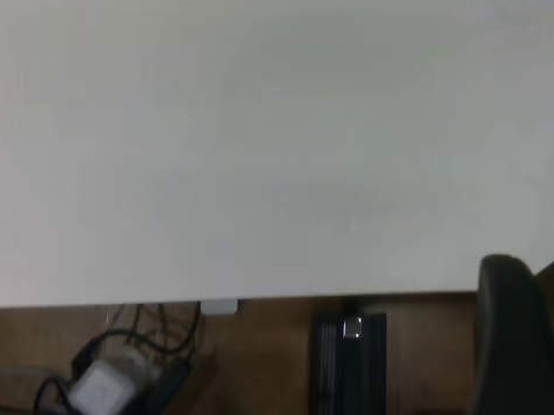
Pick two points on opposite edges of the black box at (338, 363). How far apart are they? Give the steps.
True size ~ 12.3 cm
Endpoints: (311, 363), (386, 363)
Size in pixels = 386 - 311 = 75 px
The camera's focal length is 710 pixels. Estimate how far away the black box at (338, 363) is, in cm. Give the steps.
Depth = focal length * true size / size in pixels = 710 * 12.3 / 75 = 116.4 cm
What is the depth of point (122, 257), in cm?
40.0
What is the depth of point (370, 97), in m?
0.426
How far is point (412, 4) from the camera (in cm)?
44.1
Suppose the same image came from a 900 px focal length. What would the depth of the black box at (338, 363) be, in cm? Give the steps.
Depth = focal length * true size / size in pixels = 900 * 12.3 / 75 = 147.6 cm
